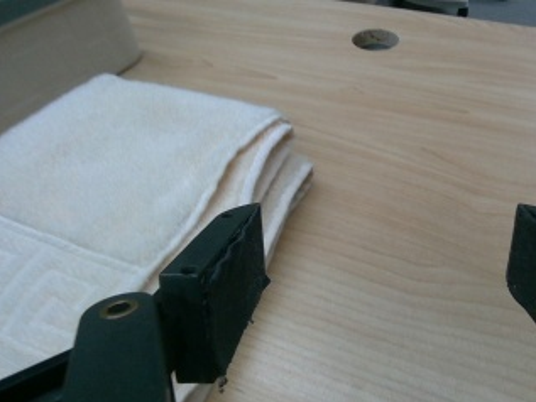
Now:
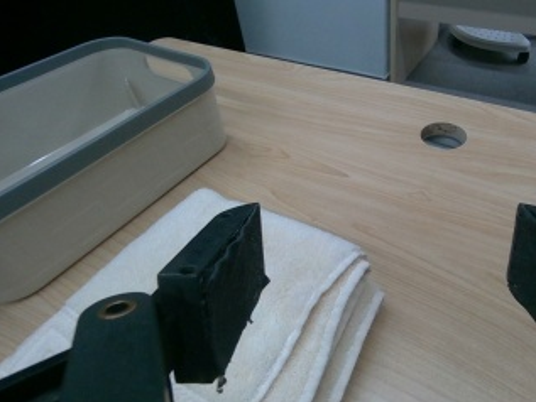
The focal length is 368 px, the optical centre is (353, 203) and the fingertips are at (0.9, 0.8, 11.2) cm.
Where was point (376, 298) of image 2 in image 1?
[303, 167]
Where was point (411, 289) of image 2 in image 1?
[343, 167]
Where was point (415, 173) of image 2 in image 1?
[346, 72]
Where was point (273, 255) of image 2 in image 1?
[185, 125]
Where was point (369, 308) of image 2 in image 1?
[296, 175]
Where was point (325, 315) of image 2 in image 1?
[244, 171]
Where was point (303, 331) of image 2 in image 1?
[217, 188]
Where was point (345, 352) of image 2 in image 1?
[270, 212]
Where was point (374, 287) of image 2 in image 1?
[300, 157]
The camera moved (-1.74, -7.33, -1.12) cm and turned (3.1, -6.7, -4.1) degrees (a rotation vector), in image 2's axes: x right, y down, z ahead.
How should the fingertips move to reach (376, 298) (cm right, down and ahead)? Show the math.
Match in image 1: (303, 167)
Lens distortion: small
Corrected for the turn = (303, 167) rotated by (-3.1, 6.7, 4.1) degrees = (348, 185)
Parallax in y = 185 − 298 = -113 px
Pixels from centre = 185 − 203 = -18 px
Depth = (focal length × move down − pixels from centre × move ahead) / parallax = (368 × (-7.33) − (-18) × (-1.12)) / (-113) = (-2697.44 − 20.16) / (-113) = -2717.6 / (-113) = 24.0 cm
Right of the camera = (x − centre x) × depth / focal length = (376 − 353) × 24.0 / 368 = 1.5 cm
Down from the camera = (y − centre y) × depth / focal length = (298 − 203) × 24.0 / 368 = 6.2 cm
From the fingertips = (right, down, depth) − fingertips = (1.5, 6.2, 24.0) − (0.9, 0.8, 11.2) = (0.6, 5.4, 12.8) cm
Between the fingers? no
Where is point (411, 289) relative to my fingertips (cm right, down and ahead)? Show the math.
Match in image 1: (343, 167)
Lens distortion: small
Corrected for the turn = (343, 167) rotated by (-3.1, 6.7, 4.1) degrees = (388, 188)
Parallax in y = 188 − 289 = -101 px
Pixels from centre = 188 − 203 = -15 px
Depth = (focal length × move down − pixels from centre × move ahead) / parallax = (368 × (-7.33) − (-15) × (-1.12)) / (-101) = (-2697.44 − 16.8) / (-101) = -2714.24 / (-101) = 26.9 cm
Right of the camera = (x − centre x) × depth / focal length = (411 − 353) × 26.9 / 368 = 4.2 cm
Down from the camera = (y − centre y) × depth / focal length = (289 − 203) × 26.9 / 368 = 6.3 cm
From the fingertips = (right, down, depth) − fingertips = (4.2, 6.3, 26.9) − (0.9, 0.8, 11.2) = (3.3, 5.5, 15.7) cm
Between the fingers? no
